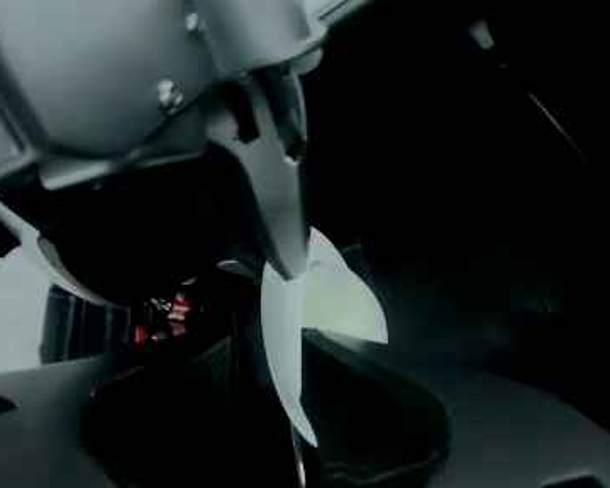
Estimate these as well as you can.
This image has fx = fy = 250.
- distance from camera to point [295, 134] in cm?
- about 10.9 cm
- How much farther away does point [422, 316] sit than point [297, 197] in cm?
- about 21.6 cm
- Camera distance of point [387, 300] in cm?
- about 35.8 cm
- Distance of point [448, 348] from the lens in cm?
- about 30.6 cm
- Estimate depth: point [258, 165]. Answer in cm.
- about 9.5 cm
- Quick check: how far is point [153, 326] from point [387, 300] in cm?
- about 39.1 cm
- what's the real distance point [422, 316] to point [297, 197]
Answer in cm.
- about 29.3 cm
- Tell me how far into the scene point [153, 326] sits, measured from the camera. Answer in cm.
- about 40.5 cm
